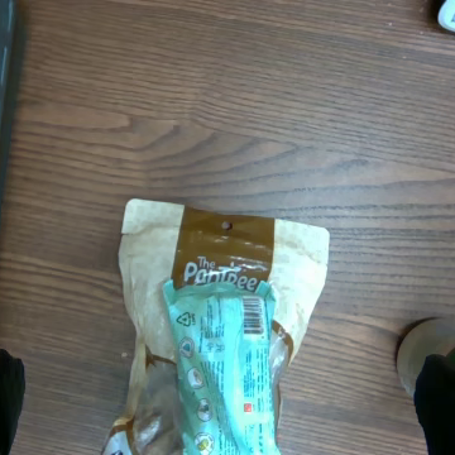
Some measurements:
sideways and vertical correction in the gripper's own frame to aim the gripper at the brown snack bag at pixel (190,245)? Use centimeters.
left by 1.7 centimeters / down by 6.8 centimeters
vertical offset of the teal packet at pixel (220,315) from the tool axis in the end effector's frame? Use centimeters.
down by 9.5 centimeters
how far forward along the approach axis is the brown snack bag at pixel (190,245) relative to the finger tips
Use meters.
around 0.186 meters
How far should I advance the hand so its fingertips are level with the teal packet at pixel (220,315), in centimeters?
around 14.3 centimeters
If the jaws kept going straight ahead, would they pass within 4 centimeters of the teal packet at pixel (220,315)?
no
